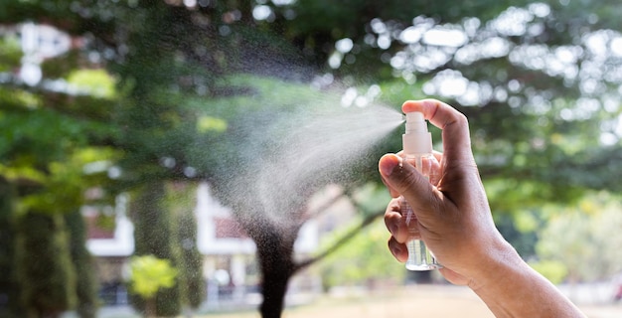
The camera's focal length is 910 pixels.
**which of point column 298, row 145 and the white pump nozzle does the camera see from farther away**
point column 298, row 145

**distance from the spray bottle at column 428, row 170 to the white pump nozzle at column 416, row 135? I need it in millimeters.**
30 mm

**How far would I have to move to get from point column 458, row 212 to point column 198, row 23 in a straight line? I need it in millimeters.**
498 mm

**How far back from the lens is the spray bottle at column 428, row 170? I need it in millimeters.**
708 mm

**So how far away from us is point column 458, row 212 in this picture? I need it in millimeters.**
652 mm

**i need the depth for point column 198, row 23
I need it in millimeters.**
1045 mm

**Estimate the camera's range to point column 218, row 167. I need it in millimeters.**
1011 mm

